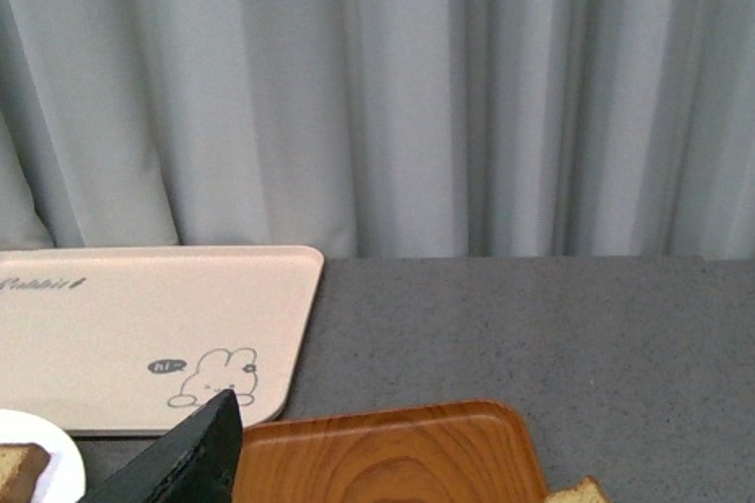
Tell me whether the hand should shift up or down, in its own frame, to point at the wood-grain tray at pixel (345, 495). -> For pointing at the wood-grain tray at pixel (345, 495), the required vertical shift in the gripper's frame is down.
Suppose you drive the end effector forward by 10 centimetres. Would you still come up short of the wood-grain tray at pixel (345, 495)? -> Yes.
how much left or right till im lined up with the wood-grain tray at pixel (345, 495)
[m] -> Relative to the jaws, the side-to-side position of the wood-grain tray at pixel (345, 495) is 0.073 metres left.
